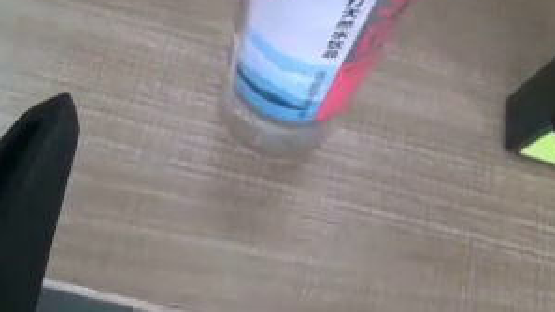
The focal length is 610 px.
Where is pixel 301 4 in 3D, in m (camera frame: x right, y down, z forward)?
(0.007, -0.045, 0.179)

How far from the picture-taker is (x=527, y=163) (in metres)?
0.33

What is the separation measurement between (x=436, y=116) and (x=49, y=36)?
0.21 metres

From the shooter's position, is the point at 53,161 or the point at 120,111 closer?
the point at 53,161

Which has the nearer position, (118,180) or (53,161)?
(53,161)

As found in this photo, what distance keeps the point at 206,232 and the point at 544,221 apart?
0.568ft

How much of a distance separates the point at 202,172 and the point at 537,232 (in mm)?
172

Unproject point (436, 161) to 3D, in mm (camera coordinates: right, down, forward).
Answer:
(82, 3, 317)

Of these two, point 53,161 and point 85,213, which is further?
point 85,213

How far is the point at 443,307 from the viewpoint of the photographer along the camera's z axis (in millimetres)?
292

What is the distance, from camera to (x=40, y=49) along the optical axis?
30.3 cm

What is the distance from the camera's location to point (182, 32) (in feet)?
1.05

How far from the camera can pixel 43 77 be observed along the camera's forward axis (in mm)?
299

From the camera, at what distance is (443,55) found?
1.112 ft

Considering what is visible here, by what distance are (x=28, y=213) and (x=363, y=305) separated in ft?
0.70

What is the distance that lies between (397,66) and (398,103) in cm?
2.2

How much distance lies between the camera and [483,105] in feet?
1.09

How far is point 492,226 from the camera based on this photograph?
0.31 meters

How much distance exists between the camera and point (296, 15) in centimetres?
18.5

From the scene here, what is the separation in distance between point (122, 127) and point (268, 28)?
124 millimetres

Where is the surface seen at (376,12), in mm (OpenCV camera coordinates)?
(29, -43, 180)
